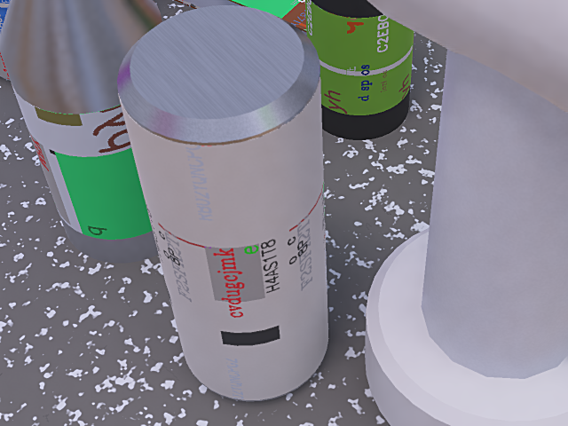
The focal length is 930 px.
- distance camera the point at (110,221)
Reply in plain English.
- Around 349 mm.
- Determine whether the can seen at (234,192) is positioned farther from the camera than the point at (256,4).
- no
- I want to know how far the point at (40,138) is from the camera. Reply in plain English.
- Estimated at 325 mm.
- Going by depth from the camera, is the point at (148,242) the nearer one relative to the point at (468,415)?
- no
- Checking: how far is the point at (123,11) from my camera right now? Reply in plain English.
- 298 mm.
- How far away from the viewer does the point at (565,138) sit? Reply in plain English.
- Close to 208 mm.
